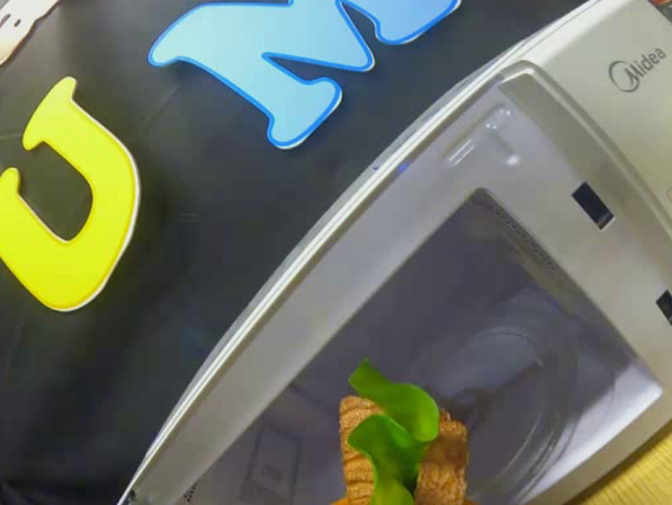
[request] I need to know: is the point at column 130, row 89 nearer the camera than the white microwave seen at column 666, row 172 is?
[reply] no
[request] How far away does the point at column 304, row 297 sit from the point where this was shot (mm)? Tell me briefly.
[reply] Somewhere near 154 mm.
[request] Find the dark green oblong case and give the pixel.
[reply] I can't see the dark green oblong case here.
